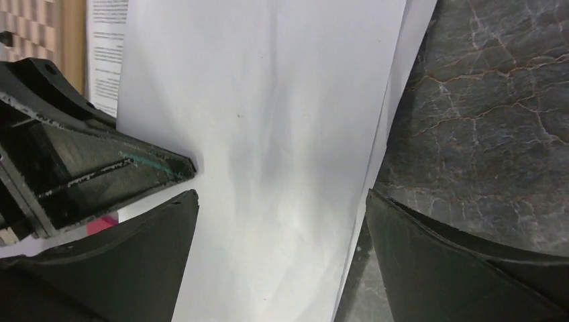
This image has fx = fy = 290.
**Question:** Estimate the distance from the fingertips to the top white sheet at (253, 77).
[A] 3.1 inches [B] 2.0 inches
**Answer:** [A]

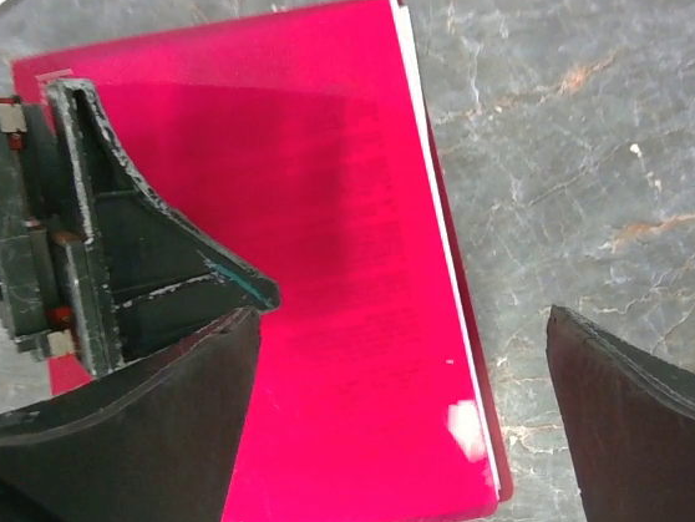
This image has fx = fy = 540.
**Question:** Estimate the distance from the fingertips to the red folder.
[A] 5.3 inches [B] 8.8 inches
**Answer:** [B]

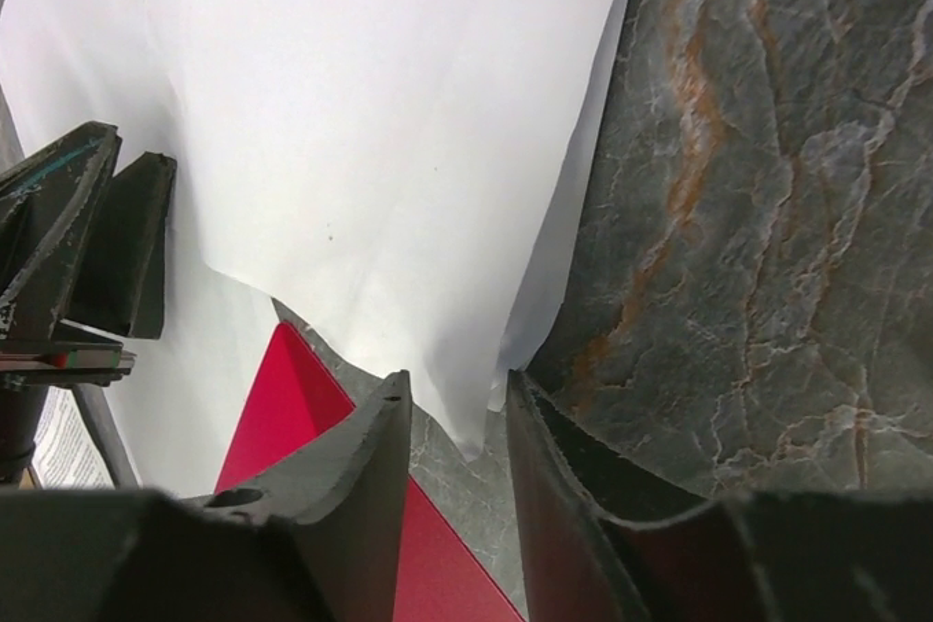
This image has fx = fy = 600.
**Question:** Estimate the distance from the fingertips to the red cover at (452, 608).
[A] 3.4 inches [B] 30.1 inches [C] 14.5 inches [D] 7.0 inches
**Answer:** [A]

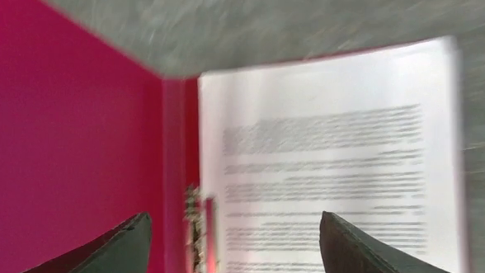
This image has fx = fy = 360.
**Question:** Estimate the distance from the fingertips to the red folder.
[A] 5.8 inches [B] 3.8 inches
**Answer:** [A]

